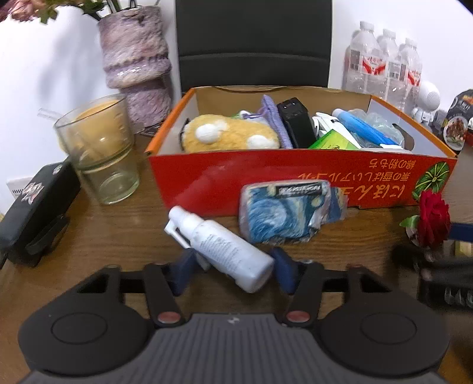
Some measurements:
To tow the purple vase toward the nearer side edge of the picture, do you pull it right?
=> No
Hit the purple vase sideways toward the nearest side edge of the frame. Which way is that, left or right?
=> Left
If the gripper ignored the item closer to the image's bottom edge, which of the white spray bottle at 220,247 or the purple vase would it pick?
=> The purple vase
